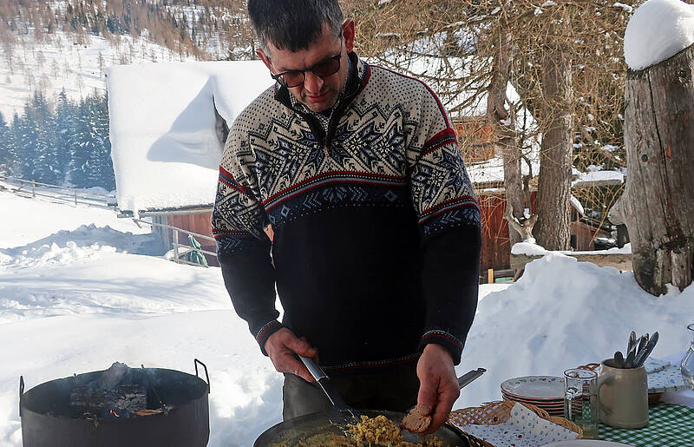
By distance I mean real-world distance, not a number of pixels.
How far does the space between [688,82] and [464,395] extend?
2070 mm

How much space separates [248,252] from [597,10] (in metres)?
5.53

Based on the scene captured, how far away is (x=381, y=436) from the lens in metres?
0.97

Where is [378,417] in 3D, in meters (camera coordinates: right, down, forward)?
(0.05, 0.31, 1.00)

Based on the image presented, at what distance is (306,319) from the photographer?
1412 millimetres

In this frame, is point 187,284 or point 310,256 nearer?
point 310,256

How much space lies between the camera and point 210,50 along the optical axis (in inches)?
610

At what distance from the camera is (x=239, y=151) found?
1.39m

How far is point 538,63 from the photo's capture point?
21.2ft

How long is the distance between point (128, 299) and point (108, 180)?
12.3m

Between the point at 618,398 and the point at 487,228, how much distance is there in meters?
8.37

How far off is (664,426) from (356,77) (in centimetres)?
99

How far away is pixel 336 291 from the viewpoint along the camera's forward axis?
1362 mm

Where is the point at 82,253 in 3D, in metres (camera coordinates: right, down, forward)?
(-6.17, 0.69, 14.35)

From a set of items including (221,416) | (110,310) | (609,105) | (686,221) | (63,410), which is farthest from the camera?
(110,310)

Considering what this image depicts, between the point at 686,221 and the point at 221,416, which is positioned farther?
the point at 221,416

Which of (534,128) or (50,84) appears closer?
(534,128)

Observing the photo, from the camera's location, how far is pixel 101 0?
20.2 m

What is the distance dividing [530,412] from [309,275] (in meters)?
0.54

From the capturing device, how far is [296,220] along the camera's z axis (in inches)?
53.2

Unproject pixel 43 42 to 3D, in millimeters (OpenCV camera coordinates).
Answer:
(-10932, -6537, 22156)

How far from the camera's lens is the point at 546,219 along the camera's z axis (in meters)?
7.56

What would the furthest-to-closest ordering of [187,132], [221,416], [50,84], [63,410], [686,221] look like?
[50,84] > [187,132] > [221,416] > [686,221] > [63,410]
